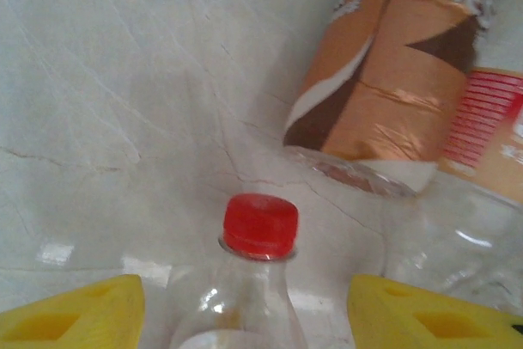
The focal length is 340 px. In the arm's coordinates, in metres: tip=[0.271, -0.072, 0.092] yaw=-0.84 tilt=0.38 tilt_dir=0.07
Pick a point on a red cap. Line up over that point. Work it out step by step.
Red cap: at (260, 223)
Going straight down, the gripper lands at: (220, 240)
Gap right in the image ≈ 0.014 m
Gap up in the image ≈ 0.008 m
Image right, in the arm's axes = (cos(yaw), sin(yaw)) = (cos(-0.84), sin(-0.84)) = (0.667, -0.745)
Image up, in the arm's axes = (-sin(yaw), cos(yaw)) = (0.745, 0.667)
Move = gap right · image right + gap up · image up = 0.014 · (0.667, -0.745) + 0.008 · (0.745, 0.667) = (0.015, -0.005) m
Target = tip + move = (0.271, -0.072) + (0.015, -0.005) = (0.286, -0.077) m
Length of the move = √(0.015² + (-0.005)²) = 0.016 m
Lined up before moving (within 0.02 m)? 0.016 < 0.02, so yes
